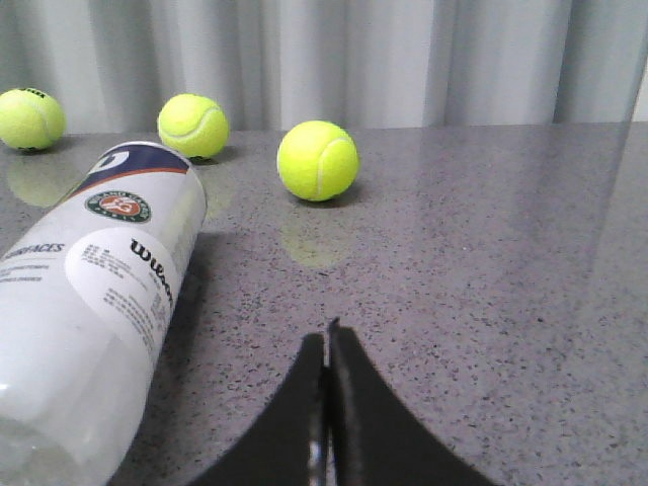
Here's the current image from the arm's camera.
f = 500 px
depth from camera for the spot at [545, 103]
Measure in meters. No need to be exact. Maybe 0.65 m.
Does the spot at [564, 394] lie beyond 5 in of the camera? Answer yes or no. Yes.
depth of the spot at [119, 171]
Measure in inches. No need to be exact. It's roughly 11 in from the lens.
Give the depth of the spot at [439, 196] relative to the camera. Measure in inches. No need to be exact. Maybe 17 in.
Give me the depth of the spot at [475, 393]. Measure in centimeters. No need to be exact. 22 cm.
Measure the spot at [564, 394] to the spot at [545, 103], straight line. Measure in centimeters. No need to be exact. approx 52 cm
